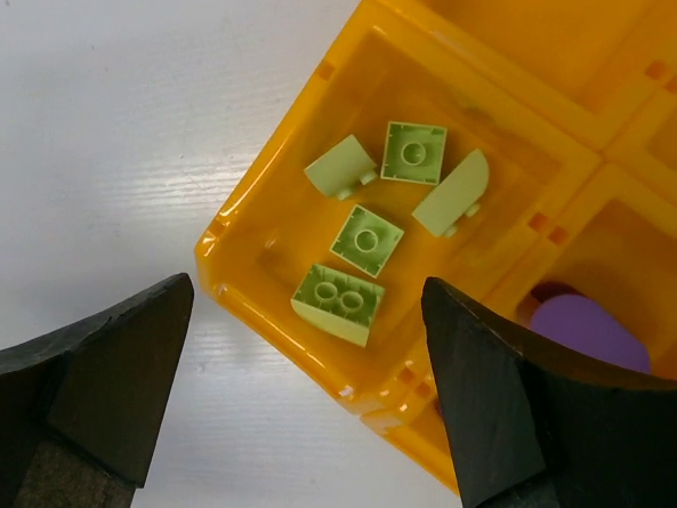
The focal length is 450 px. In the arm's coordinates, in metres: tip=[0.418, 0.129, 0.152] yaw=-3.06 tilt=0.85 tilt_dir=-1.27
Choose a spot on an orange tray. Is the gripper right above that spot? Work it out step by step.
Orange tray: pixel (564, 216)
Going straight down, the gripper lands at: (360, 254)
Gap right in the image ~ 0.092 m
Gap up in the image ~ 0.023 m
Image right, in the arm's axes = (cos(yaw), sin(yaw)) = (cos(-3.06), sin(-3.06)) = (-0.997, -0.082)
Image up, in the arm's axes = (-sin(yaw), cos(yaw)) = (0.082, -0.997)
Move = gap right * image right + gap up * image up = 0.092 * (-0.997, -0.082) + 0.023 * (0.082, -0.997) = (-0.090, -0.030) m
Goal = tip + move = (0.418, 0.129) + (-0.090, -0.030) = (0.328, 0.099) m
Distance to move = sqrt((-0.090)**2 + (-0.030)**2) = 0.095 m
Lined up (within 0.02 m)? 0.095 >= 0.02, so no
